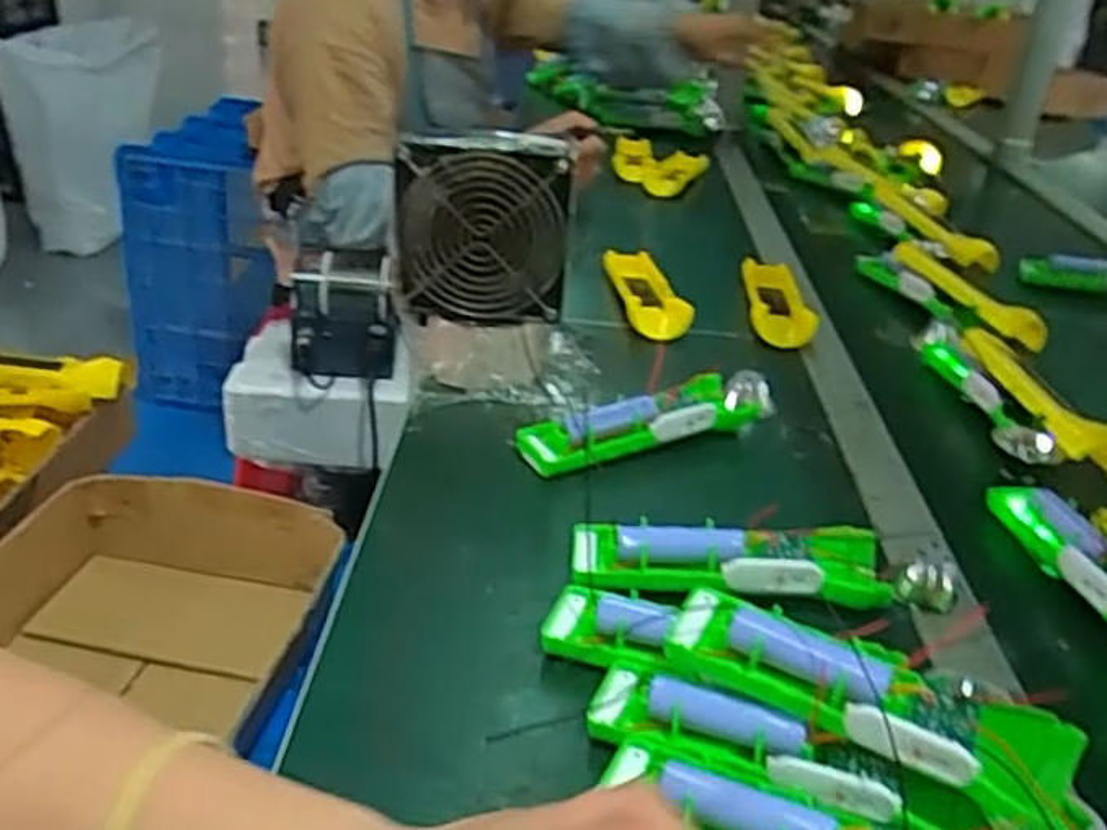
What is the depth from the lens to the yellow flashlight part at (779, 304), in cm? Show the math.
Edge pixels: (746, 258), (800, 348)
Actual size across the line of sight ≈ 9.5 cm
Apparent size = sqrt((800 - 746)^2 + (348 - 258)^2) = 105 px
Focal length ≈ 990 px
Depth = focal length * actual size / apparent size = 990 * 9.5 / 105 = 89.6 cm
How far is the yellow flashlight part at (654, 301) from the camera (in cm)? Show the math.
Edge pixels: (606, 250), (680, 338)
Actual size across the line of sight ≈ 10.2 cm
Apparent size = sqrt((680 - 606)^2 + (338 - 250)^2) = 115 px
Depth = focal length * actual size / apparent size = 990 * 10.2 / 115 = 87.8 cm
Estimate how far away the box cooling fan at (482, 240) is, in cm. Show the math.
Edge pixels: (482, 133), (482, 326)
Actual size across the line of sight ≈ 13.3 cm
Apparent size = 326 - 133 = 193 px
Depth = focal length * actual size / apparent size = 990 * 13.3 / 193 = 68.2 cm
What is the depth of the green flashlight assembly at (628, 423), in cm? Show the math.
Edge pixels: (517, 452), (770, 390)
Actual size across the line of sight ≈ 17.5 cm
Apparent size = sqrt((770 - 517)^2 + (452 - 390)^2) = 260 px
Depth = focal length * actual size / apparent size = 990 * 17.5 / 260 = 66.6 cm
